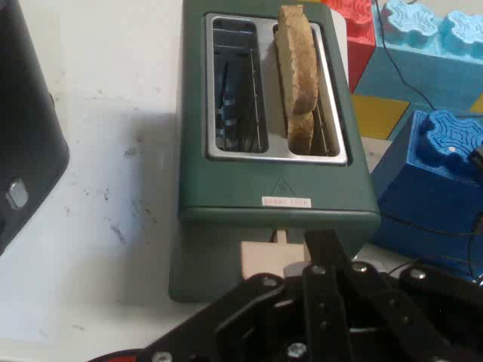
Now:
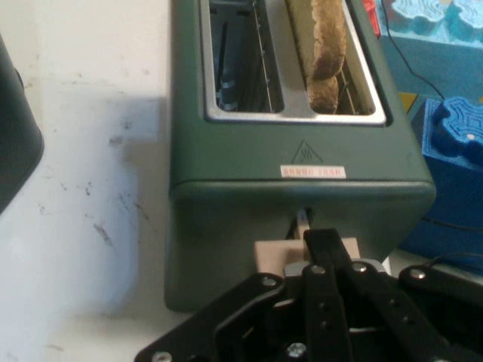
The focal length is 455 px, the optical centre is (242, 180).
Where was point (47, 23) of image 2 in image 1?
[70, 42]
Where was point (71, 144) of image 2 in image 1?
[91, 154]
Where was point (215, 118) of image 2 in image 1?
[214, 156]
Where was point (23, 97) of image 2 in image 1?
[55, 118]
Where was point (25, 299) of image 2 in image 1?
[53, 286]
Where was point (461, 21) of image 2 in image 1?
[453, 36]
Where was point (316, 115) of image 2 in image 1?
[293, 155]
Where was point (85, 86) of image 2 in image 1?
[104, 102]
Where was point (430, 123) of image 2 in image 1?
[416, 134]
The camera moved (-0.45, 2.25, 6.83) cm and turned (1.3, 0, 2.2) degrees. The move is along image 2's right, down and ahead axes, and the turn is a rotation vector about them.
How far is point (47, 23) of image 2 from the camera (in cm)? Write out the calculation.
Same point in image 1: (70, 42)
Lens distortion: small
Without the rotation = (70, 42) rotated by (-1.3, 0, -2.2) degrees = (66, 60)
Parallax in y = 60 - 23 = 37 px
Pixels from centre = 60 - 180 = -120 px
Depth = (focal length · move down - pixels from centre · move ahead) / parallax = (455 · 2.25 - (-120) · 6.83) / 37 = (1023.75 - (-819.6)) / 37 = 1843.35 / 37 = 49.8 cm
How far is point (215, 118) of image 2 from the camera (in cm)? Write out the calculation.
Same point in image 1: (214, 156)
Lens distortion: small
Without the rotation = (214, 156) rotated by (-1.3, 0, -2.2) degrees = (213, 167)
Parallax in y = 167 - 118 = 49 px
Pixels from centre = 167 - 180 = -13 px
Depth = (focal length · move down - pixels from centre · move ahead) / parallax = (455 · 2.25 - (-13) · 6.83) / 49 = (1023.75 - (-88.79)) / 49 = 1112.54 / 49 = 22.7 cm
